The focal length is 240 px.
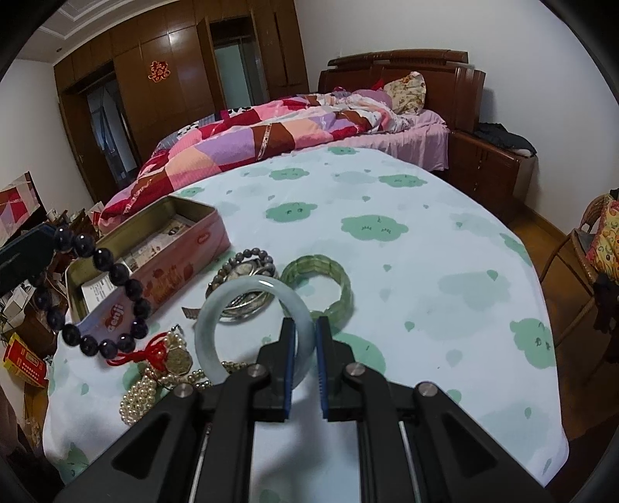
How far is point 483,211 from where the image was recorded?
0.23 metres

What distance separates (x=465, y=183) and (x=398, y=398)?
1.61 meters

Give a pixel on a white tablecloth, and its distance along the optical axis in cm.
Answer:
[425, 271], 18.5 cm

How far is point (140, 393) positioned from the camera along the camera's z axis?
0.433 ft

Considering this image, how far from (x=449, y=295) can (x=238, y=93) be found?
13.975 feet

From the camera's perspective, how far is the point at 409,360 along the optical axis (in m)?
0.13

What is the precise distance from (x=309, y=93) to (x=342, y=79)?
3.870 ft

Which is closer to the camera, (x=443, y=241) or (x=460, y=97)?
(x=443, y=241)

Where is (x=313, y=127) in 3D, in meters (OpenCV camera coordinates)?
(0.058, -0.660, 1.011)

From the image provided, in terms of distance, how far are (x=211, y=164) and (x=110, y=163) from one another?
3.82m

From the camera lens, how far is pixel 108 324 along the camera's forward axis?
0.521 ft

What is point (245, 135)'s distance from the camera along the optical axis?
0.91 meters

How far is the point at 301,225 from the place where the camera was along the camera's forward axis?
26.7cm

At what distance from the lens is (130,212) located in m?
0.78

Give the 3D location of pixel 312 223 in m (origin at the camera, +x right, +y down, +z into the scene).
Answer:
(0.011, -0.047, 0.267)

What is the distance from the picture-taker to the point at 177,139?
4.641ft

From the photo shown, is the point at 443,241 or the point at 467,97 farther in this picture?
the point at 467,97
